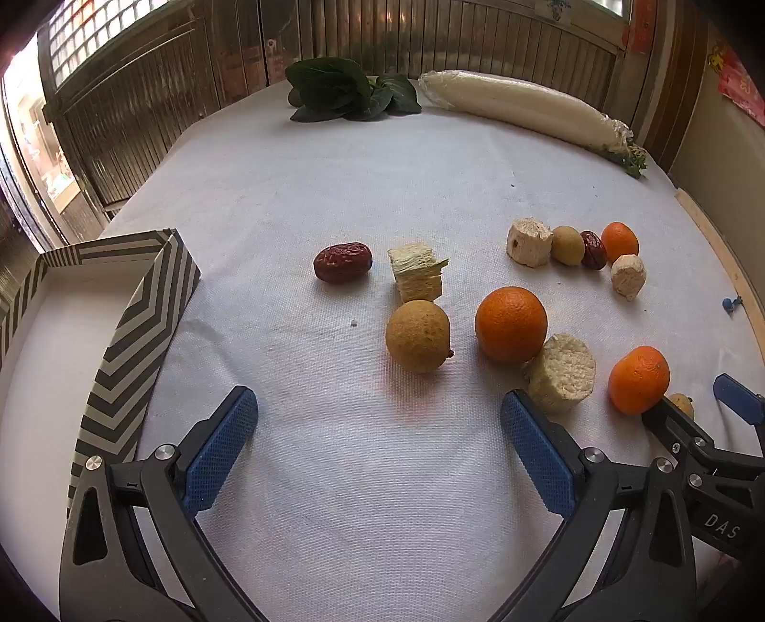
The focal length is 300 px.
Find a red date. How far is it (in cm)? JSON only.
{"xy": [343, 262], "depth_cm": 13.8}
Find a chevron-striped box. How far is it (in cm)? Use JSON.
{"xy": [139, 326], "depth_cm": 10.0}
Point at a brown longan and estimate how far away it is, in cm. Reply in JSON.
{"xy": [419, 336], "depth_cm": 10.5}
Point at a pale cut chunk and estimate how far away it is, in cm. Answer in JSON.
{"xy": [417, 276], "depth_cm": 11.9}
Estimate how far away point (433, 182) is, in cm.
20.3
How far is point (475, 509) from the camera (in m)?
0.087
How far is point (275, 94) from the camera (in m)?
0.374
